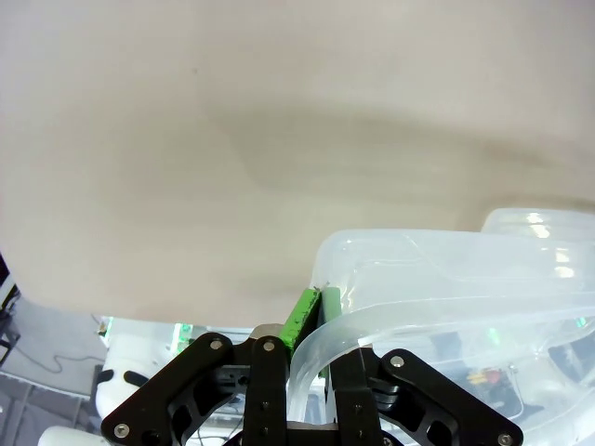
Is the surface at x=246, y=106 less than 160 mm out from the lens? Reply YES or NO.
NO

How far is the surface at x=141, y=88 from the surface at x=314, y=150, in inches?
6.7 in

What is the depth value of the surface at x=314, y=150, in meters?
0.309 m

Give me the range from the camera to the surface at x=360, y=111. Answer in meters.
0.289 m

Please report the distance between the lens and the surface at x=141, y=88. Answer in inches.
10.3 in

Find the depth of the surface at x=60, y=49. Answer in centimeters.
22.7 cm

